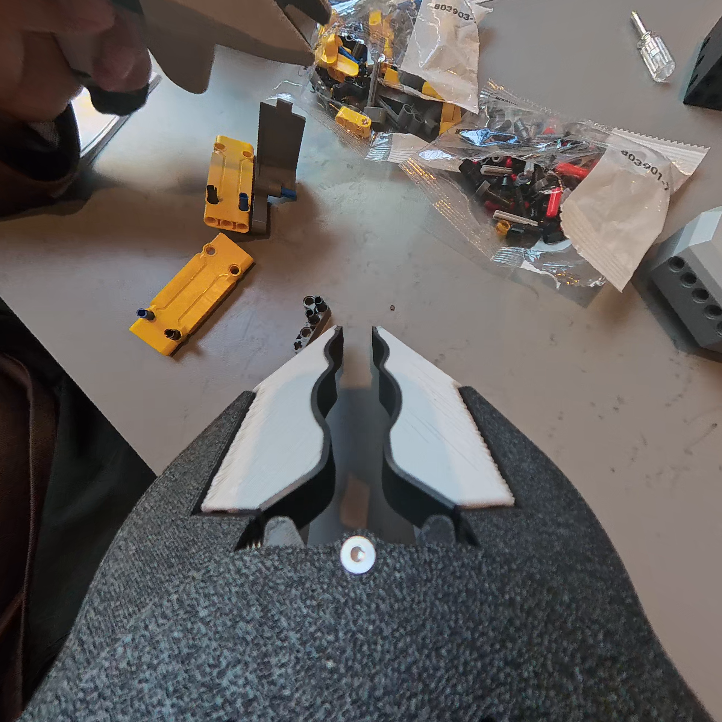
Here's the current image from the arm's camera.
Question: Depth check: which is nearer the camera, the surface at 569,707 or the surface at 486,317?
Answer: The surface at 569,707

Question: Determine whether the surface at 132,504 or the surface at 680,122 is closer to the camera.
Answer: The surface at 680,122

Question: At what distance from the camera does the surface at 397,128 appear?
Answer: 0.194 m

Question: Estimate the distance from the camera to the surface at 38,427.
Answer: 0.244 m

Question: does the camera sit more than 0.4 m from the surface at 504,96
Answer: No

Question: How far is the surface at 38,427 located from the surface at 397,128?
Answer: 0.351 m

Question: I'd like to know the distance between the surface at 680,122 and the surface at 569,707.
Answer: 0.278 m

